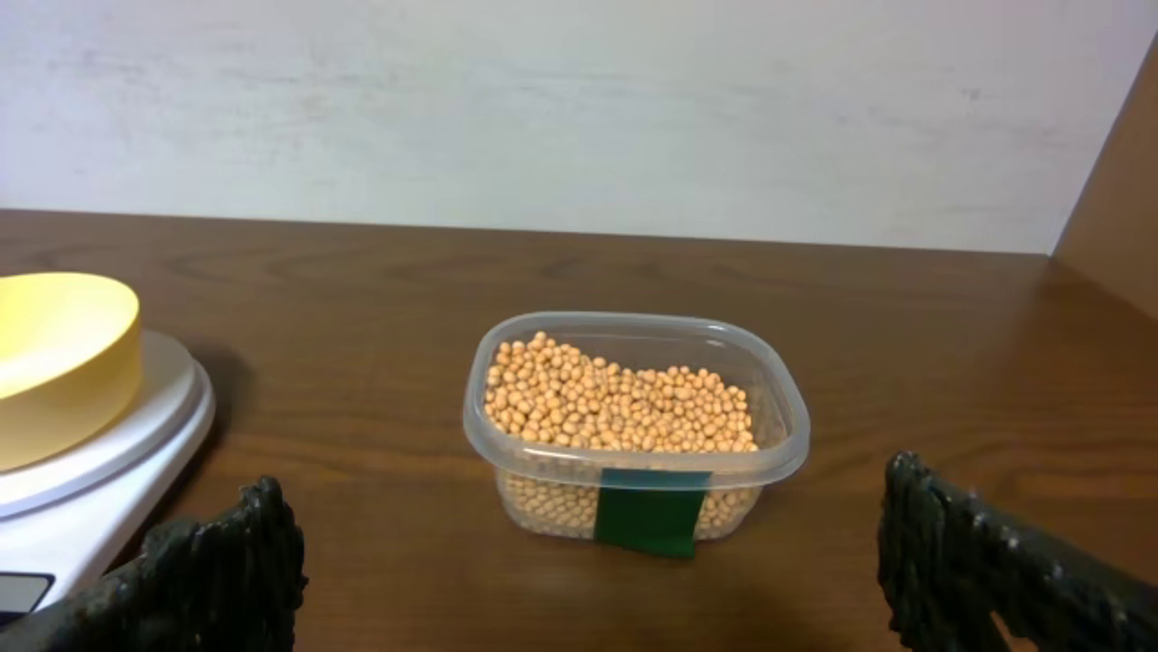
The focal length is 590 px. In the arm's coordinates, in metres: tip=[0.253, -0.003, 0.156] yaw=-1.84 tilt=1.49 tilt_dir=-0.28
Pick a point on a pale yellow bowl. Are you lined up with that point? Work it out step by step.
Pale yellow bowl: at (69, 314)
Spot straight below the gripper: below the image
Error right in the image ~ -0.267 m
Error up in the image ~ 0.208 m
Image right, in the arm's axes = (cos(yaw), sin(yaw)) = (cos(-1.84), sin(-1.84)) = (-0.266, -0.964)
Image up, in the arm's axes = (-sin(yaw), cos(yaw)) = (0.964, -0.266)
Move = error right * image right + error up * image up = -0.267 * (-0.266, -0.964) + 0.208 * (0.964, -0.266) = (0.272, 0.202) m
Goal = tip + move = (0.253, -0.003) + (0.272, 0.202) = (0.525, 0.199) m
Distance to move = sqrt(0.272**2 + 0.202**2) = 0.339 m
Lined up (within 0.02 m)? 0.339 >= 0.02, so no
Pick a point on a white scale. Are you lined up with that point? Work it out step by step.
White scale: at (78, 498)
Spot straight below the gripper: below the image
Error right in the image ~ -0.221 m
Error up in the image ~ 0.127 m
Image right, in the arm's axes = (cos(yaw), sin(yaw)) = (cos(-1.84), sin(-1.84)) = (-0.266, -0.964)
Image up, in the arm's axes = (-sin(yaw), cos(yaw)) = (0.964, -0.266)
Move = error right * image right + error up * image up = -0.221 * (-0.266, -0.964) + 0.127 * (0.964, -0.266) = (0.181, 0.179) m
Goal = tip + move = (0.253, -0.003) + (0.181, 0.179) = (0.434, 0.176) m
Distance to move = sqrt(0.181**2 + 0.179**2) = 0.255 m
Lined up (within 0.02 m)? 0.255 >= 0.02, so no
